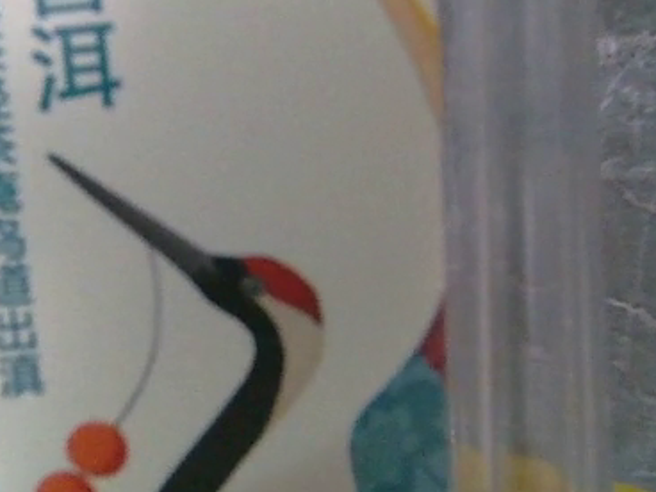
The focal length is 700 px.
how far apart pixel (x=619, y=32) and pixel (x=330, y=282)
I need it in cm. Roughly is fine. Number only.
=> 8
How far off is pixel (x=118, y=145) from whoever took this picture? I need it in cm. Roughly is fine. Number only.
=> 5
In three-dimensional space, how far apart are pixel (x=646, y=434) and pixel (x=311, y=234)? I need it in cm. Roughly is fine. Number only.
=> 9
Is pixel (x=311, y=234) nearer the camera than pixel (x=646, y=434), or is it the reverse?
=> pixel (x=311, y=234)
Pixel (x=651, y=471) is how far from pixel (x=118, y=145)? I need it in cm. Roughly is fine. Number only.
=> 11
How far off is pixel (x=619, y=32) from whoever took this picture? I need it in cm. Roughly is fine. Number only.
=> 11
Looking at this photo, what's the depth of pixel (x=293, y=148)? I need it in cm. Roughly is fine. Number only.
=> 5
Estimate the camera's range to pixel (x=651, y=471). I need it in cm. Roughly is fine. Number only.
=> 12
